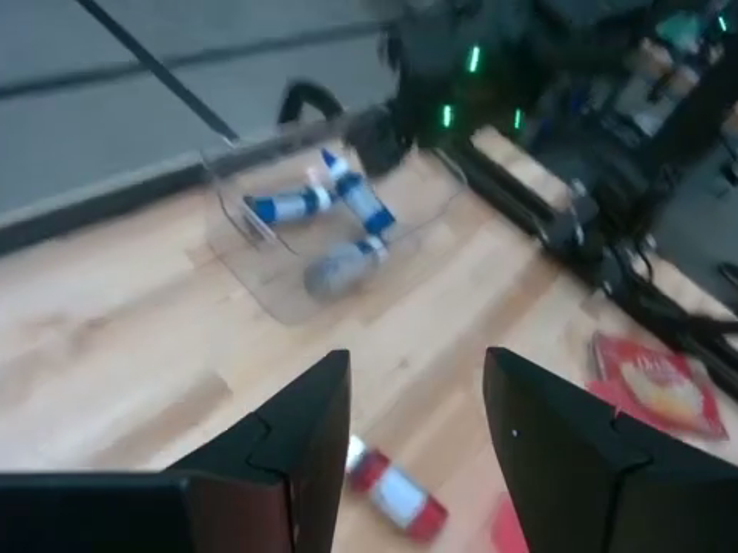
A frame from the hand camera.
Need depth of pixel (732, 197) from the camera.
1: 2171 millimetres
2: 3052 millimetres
2
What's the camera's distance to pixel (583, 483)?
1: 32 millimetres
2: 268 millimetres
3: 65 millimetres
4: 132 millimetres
3
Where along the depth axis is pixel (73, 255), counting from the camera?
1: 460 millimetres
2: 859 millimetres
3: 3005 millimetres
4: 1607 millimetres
1
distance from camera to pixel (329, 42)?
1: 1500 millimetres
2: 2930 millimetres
2
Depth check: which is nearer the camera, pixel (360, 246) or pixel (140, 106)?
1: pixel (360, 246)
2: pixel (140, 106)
1
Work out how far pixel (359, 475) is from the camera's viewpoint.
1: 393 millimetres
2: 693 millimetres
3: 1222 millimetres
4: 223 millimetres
1
